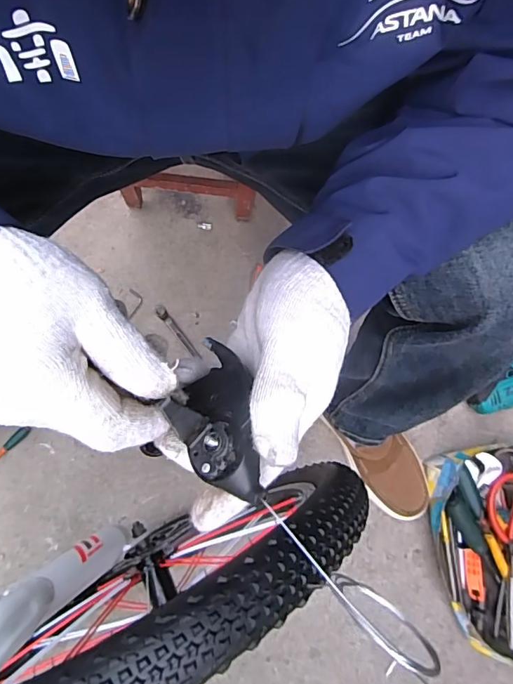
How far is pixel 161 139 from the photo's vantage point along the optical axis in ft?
0.87

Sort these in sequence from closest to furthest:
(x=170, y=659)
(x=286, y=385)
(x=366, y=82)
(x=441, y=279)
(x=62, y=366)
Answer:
1. (x=62, y=366)
2. (x=286, y=385)
3. (x=366, y=82)
4. (x=170, y=659)
5. (x=441, y=279)

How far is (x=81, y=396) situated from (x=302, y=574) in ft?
0.77

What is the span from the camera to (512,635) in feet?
2.51

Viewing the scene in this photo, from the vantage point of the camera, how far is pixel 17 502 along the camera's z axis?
75.5 cm

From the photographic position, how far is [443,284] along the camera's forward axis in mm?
370

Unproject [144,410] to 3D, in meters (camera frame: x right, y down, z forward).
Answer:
(-0.060, 0.034, 0.237)

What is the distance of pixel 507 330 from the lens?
0.37 metres

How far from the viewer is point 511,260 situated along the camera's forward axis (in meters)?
0.34

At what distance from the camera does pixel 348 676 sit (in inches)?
30.53

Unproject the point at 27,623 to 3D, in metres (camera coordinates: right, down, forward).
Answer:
(-0.169, 0.200, 0.338)

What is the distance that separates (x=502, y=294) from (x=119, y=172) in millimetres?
367

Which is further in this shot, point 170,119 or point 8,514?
point 8,514

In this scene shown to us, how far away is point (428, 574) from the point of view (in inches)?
32.05

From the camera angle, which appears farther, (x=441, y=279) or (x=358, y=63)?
(x=441, y=279)

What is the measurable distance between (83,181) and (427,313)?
0.34 m

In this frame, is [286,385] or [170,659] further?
[170,659]

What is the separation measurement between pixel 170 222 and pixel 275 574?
0.65 metres

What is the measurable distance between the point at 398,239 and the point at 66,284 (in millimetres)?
195

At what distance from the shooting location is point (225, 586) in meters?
0.34

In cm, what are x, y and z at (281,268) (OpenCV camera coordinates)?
(1.3, -4.7, 27.2)

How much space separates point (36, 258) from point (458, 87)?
0.920 feet

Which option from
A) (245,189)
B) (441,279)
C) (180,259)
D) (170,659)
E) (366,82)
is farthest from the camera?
(180,259)
